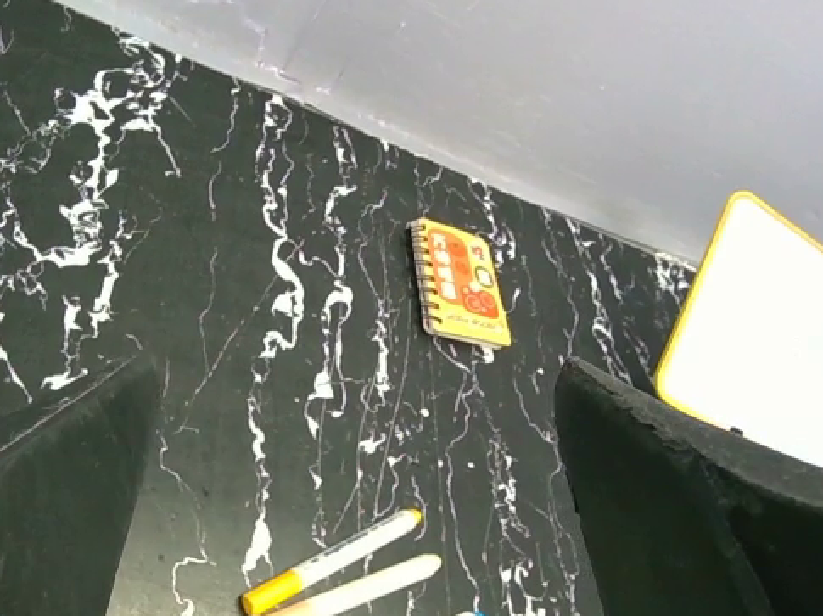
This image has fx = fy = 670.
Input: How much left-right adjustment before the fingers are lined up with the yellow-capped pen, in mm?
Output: Left by 15 mm.
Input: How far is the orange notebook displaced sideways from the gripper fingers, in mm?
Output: Right by 81 mm.
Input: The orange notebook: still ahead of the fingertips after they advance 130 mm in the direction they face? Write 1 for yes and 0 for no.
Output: 1
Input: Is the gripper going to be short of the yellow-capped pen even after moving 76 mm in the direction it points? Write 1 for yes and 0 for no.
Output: 0
